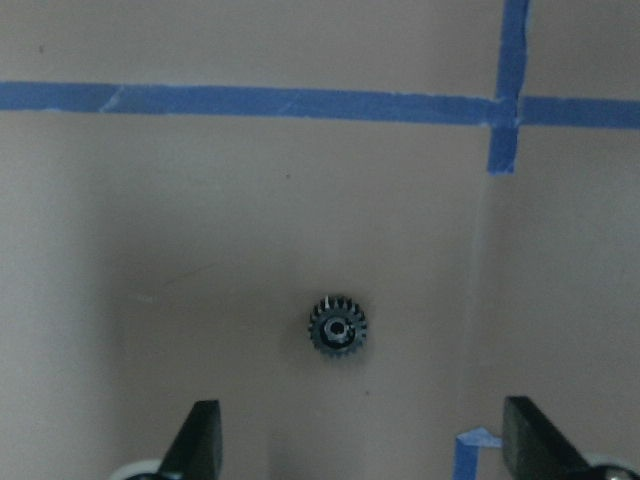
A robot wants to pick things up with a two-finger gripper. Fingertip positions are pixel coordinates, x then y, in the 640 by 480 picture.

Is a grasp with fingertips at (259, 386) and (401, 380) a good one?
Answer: No

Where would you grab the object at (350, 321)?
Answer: [[278, 330], [394, 318]]

